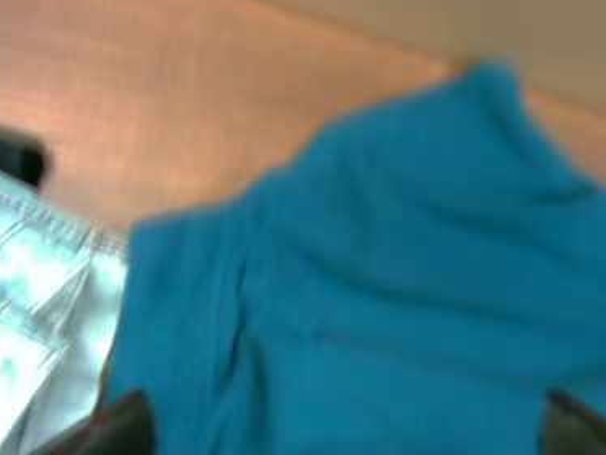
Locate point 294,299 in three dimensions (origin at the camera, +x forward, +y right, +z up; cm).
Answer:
(37.5, -0.5, -5.0)

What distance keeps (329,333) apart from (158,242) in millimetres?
134

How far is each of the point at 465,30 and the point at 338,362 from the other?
12.06 inches

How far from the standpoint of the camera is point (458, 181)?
17.29 inches

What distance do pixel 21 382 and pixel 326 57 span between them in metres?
0.336

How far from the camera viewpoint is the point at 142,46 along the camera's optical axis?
43.1 centimetres

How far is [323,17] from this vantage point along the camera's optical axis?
18.75 inches

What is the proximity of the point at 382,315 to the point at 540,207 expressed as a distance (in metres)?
0.182

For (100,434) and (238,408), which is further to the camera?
(238,408)

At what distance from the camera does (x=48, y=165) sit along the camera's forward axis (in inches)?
14.94

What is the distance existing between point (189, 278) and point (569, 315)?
0.983 ft

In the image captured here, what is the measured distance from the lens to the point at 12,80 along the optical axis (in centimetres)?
39.8

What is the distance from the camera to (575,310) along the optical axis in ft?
1.365

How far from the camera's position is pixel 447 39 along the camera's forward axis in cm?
47.1

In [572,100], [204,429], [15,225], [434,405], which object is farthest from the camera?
[572,100]

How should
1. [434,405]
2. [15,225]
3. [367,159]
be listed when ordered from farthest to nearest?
[367,159] → [434,405] → [15,225]

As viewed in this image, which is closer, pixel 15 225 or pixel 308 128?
pixel 15 225

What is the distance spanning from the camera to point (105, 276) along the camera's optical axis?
33.4cm

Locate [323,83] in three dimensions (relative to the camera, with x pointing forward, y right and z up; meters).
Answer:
(0.452, 0.018, 0.122)

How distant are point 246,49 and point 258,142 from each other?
89 millimetres

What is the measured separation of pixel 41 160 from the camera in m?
0.371

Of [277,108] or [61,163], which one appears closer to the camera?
[61,163]

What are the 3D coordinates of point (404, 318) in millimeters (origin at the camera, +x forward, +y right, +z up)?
(387, 76, -67)
